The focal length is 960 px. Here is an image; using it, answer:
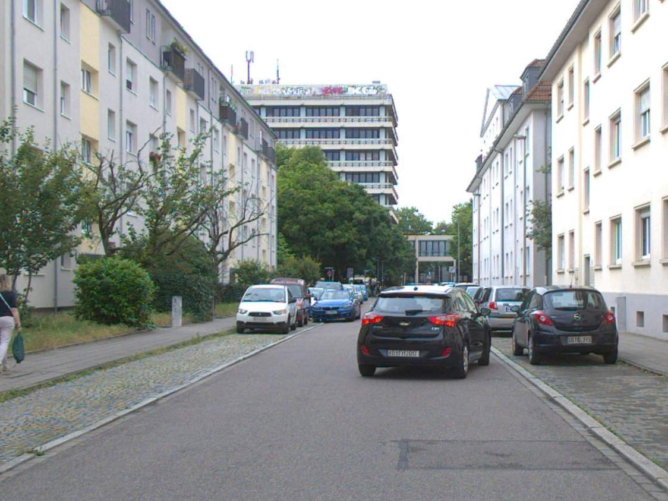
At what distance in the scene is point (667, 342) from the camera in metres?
21.5

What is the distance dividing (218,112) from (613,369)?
5403 cm

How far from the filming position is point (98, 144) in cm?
4142

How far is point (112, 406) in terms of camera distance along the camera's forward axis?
13183mm

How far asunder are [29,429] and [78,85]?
29.7 meters

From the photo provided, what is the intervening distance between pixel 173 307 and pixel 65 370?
14.6 metres

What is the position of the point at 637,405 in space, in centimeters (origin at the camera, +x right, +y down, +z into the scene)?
(378, 184, 1161)

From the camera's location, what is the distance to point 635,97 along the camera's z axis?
2588 centimetres

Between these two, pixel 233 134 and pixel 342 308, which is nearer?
pixel 342 308

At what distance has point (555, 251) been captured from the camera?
41087mm

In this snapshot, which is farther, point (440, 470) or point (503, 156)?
point (503, 156)

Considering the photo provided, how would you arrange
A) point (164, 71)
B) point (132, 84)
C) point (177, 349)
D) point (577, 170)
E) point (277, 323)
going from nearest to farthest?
point (177, 349) → point (277, 323) → point (577, 170) → point (132, 84) → point (164, 71)

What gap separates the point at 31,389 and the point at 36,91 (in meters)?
22.3

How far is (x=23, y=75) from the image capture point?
33687mm

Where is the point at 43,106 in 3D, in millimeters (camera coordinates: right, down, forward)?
(-10229, -4873, 35398)

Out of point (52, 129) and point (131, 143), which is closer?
point (52, 129)

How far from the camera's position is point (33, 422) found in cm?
1176

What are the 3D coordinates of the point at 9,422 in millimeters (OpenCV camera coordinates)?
(-3805, 1938, 11705)

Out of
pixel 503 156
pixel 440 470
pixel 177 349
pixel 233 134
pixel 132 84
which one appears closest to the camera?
pixel 440 470

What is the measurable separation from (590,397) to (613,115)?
62.1 ft

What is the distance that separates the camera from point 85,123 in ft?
130

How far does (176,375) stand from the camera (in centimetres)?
1713

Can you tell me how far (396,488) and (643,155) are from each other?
19772 mm
